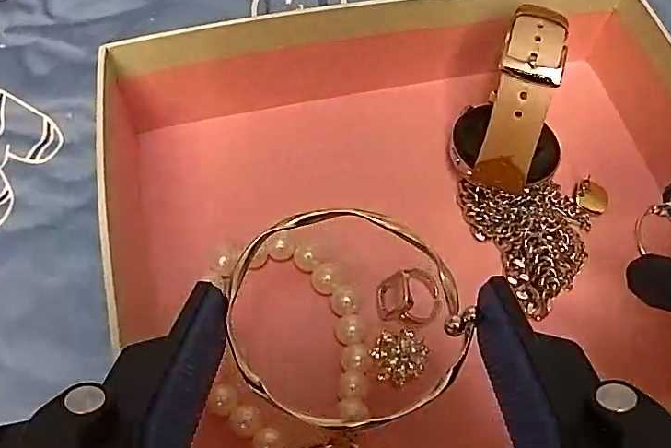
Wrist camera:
(1) Give your best guess for how wide the beige-strap watch at pixel (531, 65) is. Tell me briefly.
Solution: Approximately 1.7 cm.
(2) What is the longest dimension of the beige-strap watch at pixel (531, 65)? Tell me briefly.
Solution: About 5.9 cm, I think.
